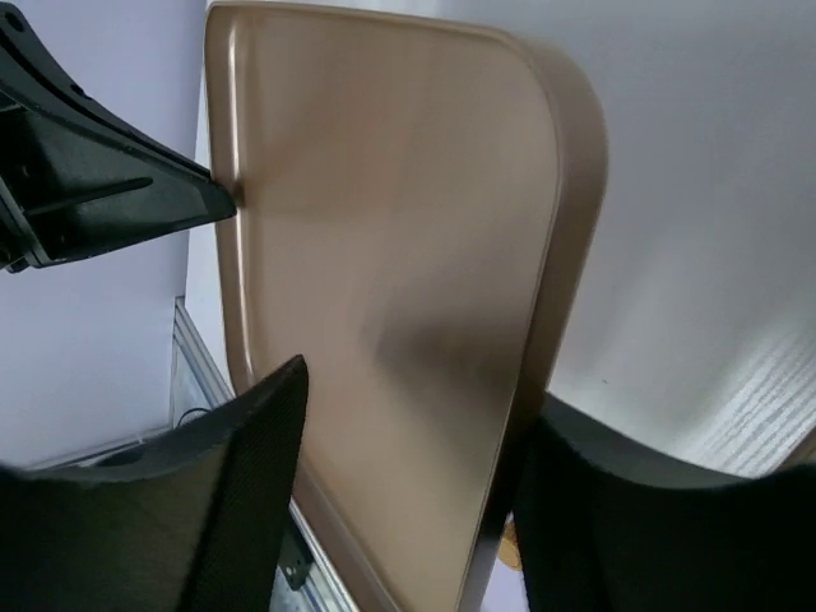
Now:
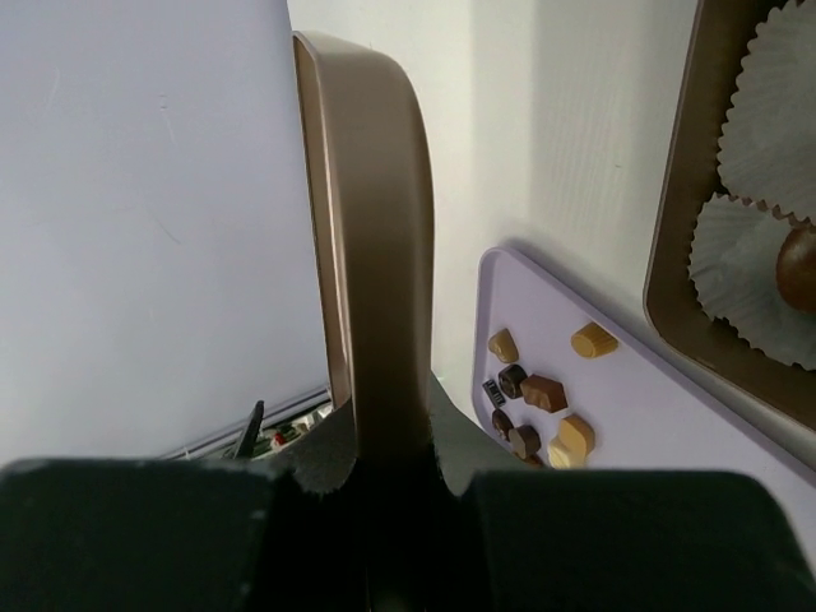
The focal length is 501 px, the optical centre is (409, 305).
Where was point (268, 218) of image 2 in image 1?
hidden
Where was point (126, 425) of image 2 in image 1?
out of view
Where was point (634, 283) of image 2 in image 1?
hidden
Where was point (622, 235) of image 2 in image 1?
hidden
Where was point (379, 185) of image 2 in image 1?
moved
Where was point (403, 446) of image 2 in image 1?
moved
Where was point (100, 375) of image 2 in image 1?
out of view
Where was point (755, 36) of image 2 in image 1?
out of view
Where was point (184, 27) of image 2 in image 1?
out of view
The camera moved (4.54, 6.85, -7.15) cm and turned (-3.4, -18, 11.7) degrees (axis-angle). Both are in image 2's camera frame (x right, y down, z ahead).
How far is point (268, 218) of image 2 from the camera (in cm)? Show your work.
Same point in image 1: hidden, so can't triangulate
Estimated depth ≈ 75.4 cm
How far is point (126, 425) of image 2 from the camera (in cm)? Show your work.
Same point in image 1: out of view, so can't triangulate
Estimated depth ≈ 82.6 cm
